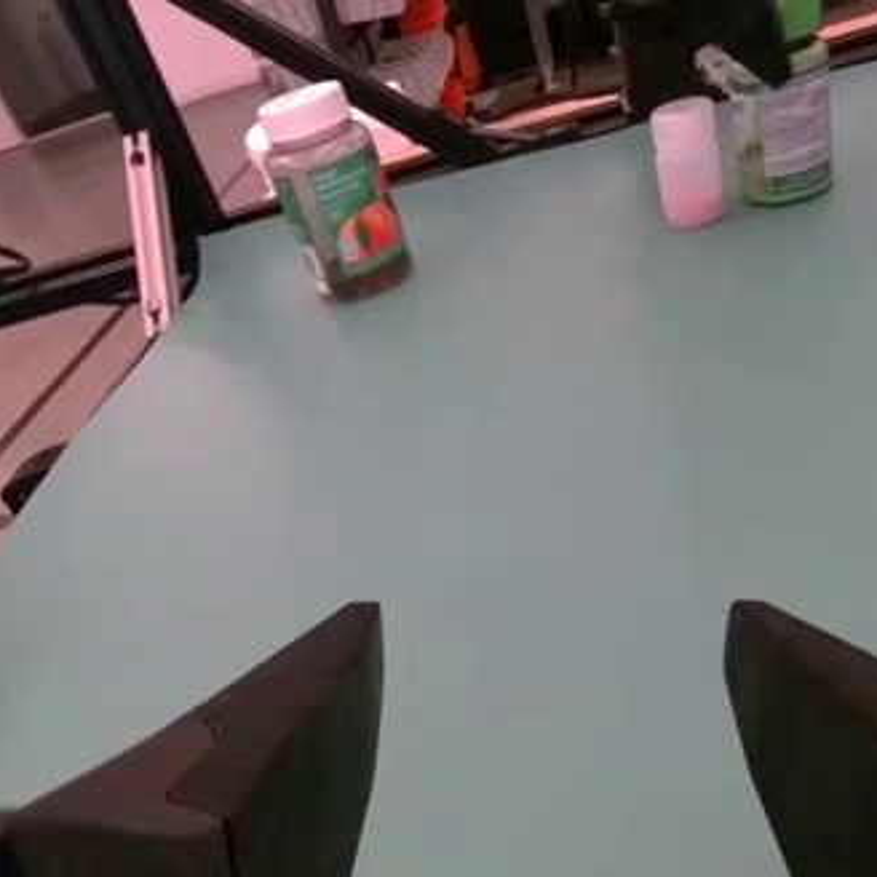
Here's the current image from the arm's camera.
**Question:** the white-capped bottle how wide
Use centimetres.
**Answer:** 6.4

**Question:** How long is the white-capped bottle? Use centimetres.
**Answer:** 11.9

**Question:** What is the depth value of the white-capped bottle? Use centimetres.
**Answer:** 48.1

